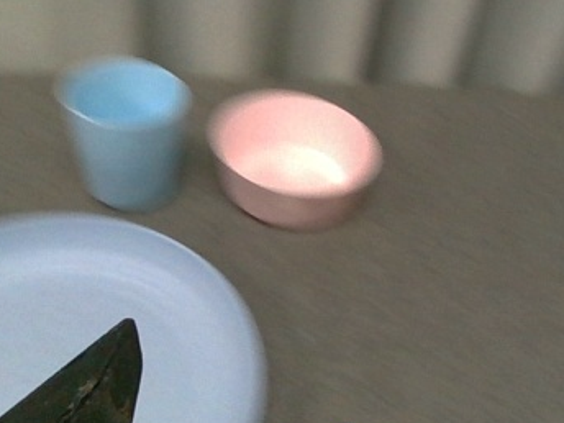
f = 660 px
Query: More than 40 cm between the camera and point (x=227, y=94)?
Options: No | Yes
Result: Yes
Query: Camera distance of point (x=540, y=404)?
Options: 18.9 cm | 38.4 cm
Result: 38.4 cm
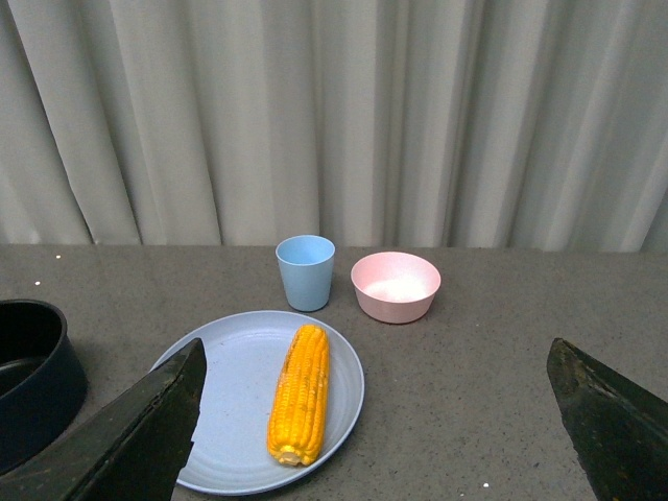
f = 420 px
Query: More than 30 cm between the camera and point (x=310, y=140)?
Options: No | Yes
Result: Yes
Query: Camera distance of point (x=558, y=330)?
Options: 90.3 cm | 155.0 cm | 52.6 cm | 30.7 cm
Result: 52.6 cm
